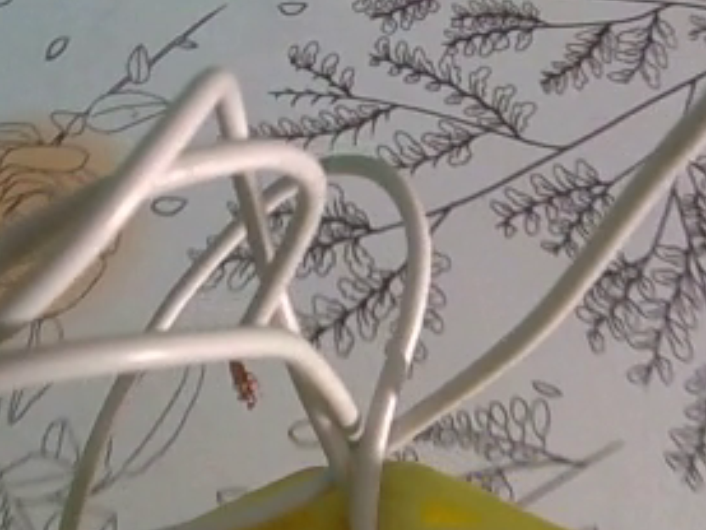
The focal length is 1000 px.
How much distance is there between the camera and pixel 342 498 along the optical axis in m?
0.087

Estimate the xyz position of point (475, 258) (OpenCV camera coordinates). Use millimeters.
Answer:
(17, -1, 143)

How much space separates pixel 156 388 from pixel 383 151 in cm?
4.7

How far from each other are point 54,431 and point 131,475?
0.037 ft

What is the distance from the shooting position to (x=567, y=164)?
0.150 meters

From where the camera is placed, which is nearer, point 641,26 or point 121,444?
point 121,444

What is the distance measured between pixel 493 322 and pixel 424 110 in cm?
3.4

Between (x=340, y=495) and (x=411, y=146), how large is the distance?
71 millimetres

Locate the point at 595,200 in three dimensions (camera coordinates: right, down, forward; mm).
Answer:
(36, -10, 149)

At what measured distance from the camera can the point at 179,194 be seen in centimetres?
14.0

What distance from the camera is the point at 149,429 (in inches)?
5.09

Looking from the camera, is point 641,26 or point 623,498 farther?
point 641,26

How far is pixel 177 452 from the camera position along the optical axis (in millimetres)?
129

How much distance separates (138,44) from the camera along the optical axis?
0.146m

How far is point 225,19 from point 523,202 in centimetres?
5.3

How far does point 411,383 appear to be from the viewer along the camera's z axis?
136 mm

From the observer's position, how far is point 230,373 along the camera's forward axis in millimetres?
132

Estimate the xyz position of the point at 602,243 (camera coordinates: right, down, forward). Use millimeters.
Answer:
(36, -3, 143)

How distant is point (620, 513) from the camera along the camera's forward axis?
135 mm

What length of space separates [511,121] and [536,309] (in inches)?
1.20
